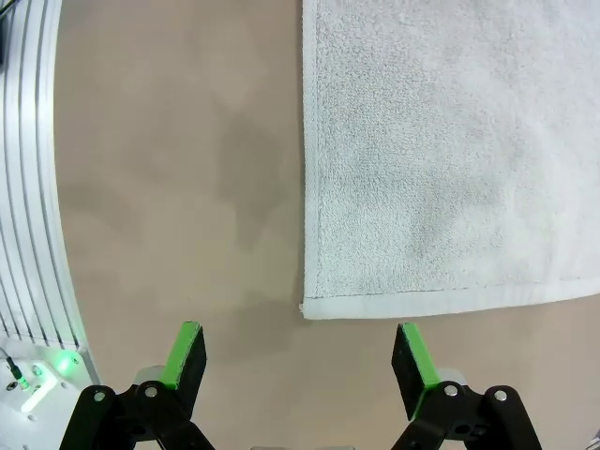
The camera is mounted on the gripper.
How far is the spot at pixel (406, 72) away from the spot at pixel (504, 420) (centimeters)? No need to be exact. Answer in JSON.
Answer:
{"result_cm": 16}
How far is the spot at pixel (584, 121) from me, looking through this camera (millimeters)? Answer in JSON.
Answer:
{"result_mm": 161}
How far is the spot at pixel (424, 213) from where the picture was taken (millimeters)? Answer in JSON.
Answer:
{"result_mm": 176}
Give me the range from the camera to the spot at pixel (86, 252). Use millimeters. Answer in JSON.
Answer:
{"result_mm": 177}
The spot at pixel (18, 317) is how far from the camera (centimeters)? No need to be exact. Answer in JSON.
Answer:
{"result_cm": 34}
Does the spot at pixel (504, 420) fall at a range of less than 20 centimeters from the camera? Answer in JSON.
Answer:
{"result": true}
